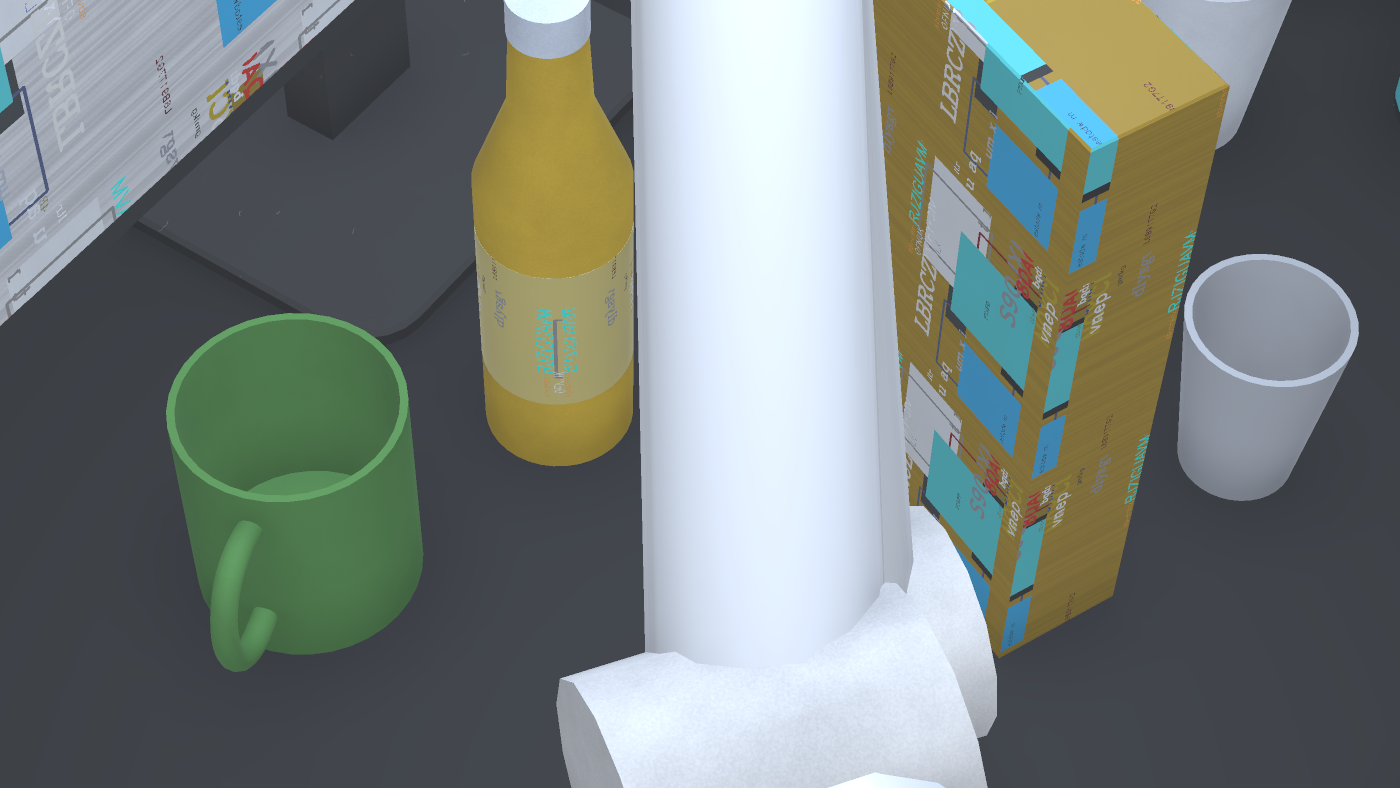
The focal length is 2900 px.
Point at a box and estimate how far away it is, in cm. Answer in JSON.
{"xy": [1037, 275], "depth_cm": 95.0}
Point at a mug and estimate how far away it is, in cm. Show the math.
Pixel: (292, 439)
Endpoints: (268, 315), (336, 649)
Size in the image = √((336 - 268)² + (649 - 315)²) = 341 px
Physical size ≈ 13.0 cm
Distance = focal length × physical size / size in the image = 2900 × 13.0 / 341 = 110.6 cm
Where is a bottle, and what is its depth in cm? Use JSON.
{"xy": [554, 248], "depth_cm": 105.8}
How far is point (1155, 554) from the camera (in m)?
1.140
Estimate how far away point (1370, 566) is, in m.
1.138
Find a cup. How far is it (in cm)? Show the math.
Pixel: (1266, 340)
Endpoints: (1190, 478), (1301, 262)
Size in the image = √((1301 - 1190)² + (478 - 262)²) = 243 px
Physical size ≈ 9.8 cm
Distance = focal length × physical size / size in the image = 2900 × 9.8 / 243 = 117.0 cm
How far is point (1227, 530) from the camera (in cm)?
114.8
